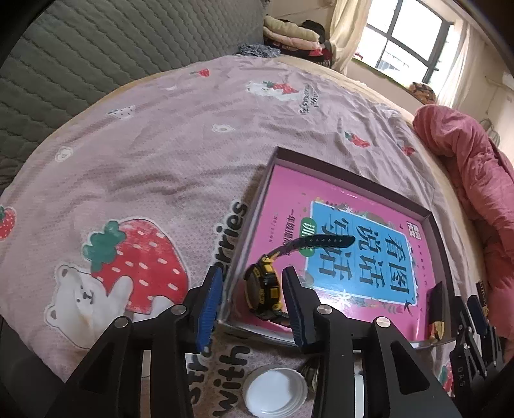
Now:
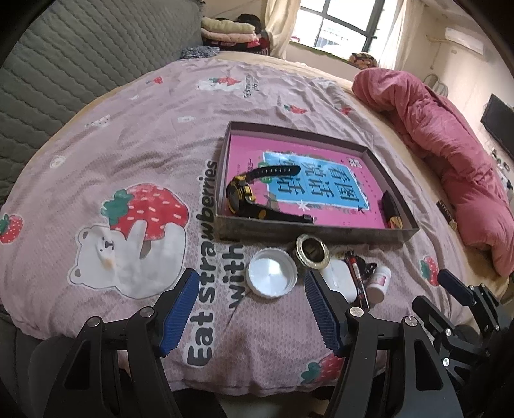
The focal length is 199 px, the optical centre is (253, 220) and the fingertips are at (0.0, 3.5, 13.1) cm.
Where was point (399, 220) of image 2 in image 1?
[442, 326]
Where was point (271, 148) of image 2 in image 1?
[323, 196]
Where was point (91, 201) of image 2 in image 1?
[77, 229]
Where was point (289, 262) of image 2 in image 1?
[300, 381]
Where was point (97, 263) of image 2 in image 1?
[74, 313]
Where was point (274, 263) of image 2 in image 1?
[282, 378]
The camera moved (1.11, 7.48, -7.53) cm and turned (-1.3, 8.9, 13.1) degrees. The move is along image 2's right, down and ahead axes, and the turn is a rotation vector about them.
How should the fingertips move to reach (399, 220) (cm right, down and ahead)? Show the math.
In image 1: (442, 326)
Lens distortion: too large to triangulate
Depth by eye ≈ 24.6 cm
Right of the camera ≈ 22.6 cm
Down from the camera ≈ 0.0 cm
From the fingertips = (right, down, depth) - fingertips = (22.6, 0.0, 24.6) - (0.0, 3.5, 13.1) = (22.6, -3.5, 11.5) cm
If I closed now, would that point be between the fingertips? no
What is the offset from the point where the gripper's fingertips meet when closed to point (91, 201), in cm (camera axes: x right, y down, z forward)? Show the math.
In image 1: (77, 229)
Lens distortion: too large to triangulate
Depth by eye ≈ 19.8 cm
Right of the camera ≈ -21.6 cm
Down from the camera ≈ -2.5 cm
From the fingertips = (right, down, depth) - fingertips = (-21.6, -2.5, 19.8) - (0.0, 3.5, 13.1) = (-21.6, -6.0, 6.7) cm
If I closed now, would that point be between the fingertips? no
